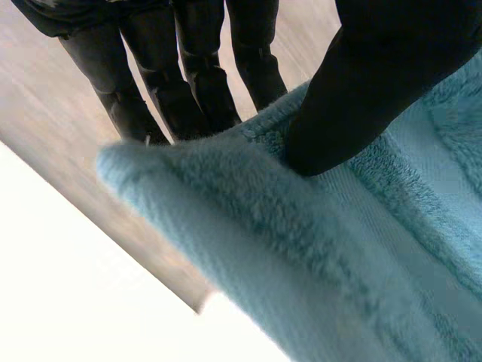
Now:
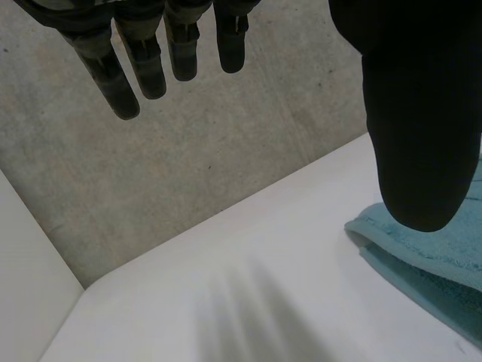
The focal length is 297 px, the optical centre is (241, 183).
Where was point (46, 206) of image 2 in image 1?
[145, 250]
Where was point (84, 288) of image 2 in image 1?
[196, 311]
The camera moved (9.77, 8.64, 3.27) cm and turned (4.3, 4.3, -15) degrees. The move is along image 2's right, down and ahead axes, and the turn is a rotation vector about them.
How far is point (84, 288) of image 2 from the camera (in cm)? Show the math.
Same point in image 1: (196, 311)
Lens distortion: small
Without the rotation = (196, 311) rotated by (-4.3, -4.3, 15) degrees = (135, 321)
Shift in x = 135 − 84 = 51 px
Pixels from centre = 135 − 241 = -106 px
Depth = (focal length × move right − pixels from centre × move ahead) / shift = (297 × 9.77 − (-106) × 3.27) / 51 = (2901.69 − (-346.62)) / 51 = 3248.31 / 51 = 63.7 cm
